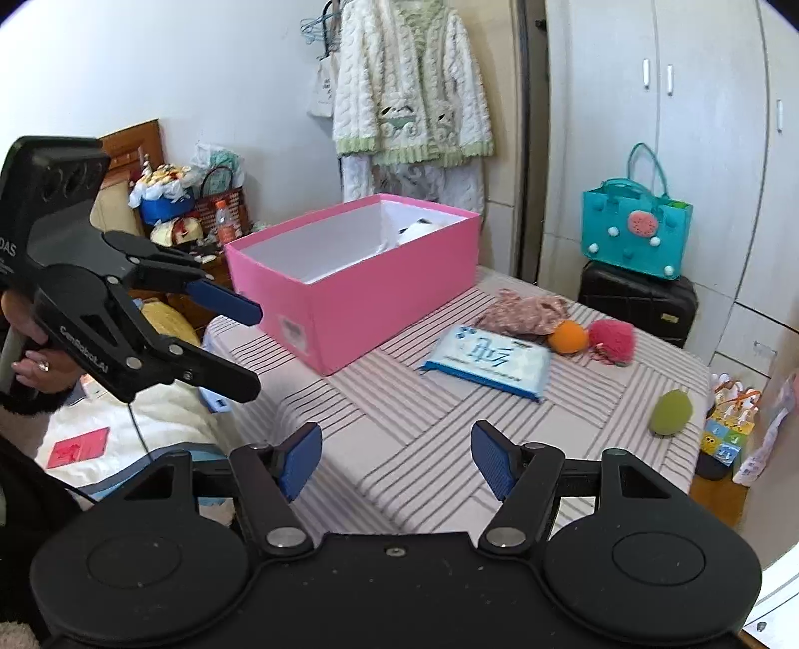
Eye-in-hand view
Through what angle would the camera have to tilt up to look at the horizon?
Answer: 33°
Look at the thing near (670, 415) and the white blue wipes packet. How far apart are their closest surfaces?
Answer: 4.6 in
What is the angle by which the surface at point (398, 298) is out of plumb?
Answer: 1°
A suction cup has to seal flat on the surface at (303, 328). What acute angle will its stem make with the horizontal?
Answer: 1°
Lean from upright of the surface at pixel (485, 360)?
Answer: 86°
